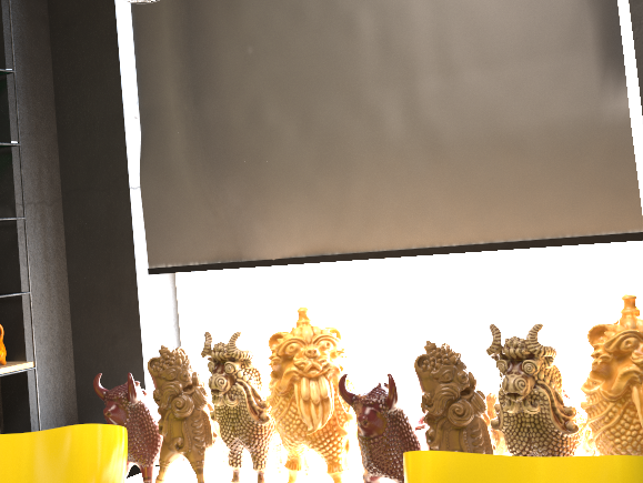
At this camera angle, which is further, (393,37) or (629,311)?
(393,37)

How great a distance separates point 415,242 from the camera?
3.79 meters

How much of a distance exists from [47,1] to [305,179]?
5.68 feet

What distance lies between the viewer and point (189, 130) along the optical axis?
14.2 ft

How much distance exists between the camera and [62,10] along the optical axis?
4653 millimetres

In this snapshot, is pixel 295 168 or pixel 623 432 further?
pixel 295 168

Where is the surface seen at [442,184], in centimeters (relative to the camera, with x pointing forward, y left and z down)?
(372, -45, -22)

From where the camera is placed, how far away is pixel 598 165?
3.43 meters

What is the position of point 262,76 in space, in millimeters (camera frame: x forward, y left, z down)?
(4082, 247, -695)

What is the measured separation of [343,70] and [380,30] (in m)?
0.22

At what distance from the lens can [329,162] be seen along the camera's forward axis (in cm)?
395

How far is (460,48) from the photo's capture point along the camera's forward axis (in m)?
3.66

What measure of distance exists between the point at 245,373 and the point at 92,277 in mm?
1436

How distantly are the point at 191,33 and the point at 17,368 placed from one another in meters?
1.66

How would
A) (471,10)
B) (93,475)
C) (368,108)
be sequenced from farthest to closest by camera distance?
(368,108) → (471,10) → (93,475)

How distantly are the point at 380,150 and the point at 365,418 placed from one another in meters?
1.15

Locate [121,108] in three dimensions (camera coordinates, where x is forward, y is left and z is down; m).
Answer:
(4.49, 0.93, -0.62)

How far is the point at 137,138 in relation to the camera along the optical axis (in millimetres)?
4557

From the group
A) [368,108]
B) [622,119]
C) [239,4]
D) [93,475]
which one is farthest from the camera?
[239,4]

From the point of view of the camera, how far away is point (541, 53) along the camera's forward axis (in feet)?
11.5

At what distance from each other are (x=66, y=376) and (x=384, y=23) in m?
2.26

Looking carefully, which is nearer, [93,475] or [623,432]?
[623,432]

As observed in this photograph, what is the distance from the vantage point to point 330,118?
394cm
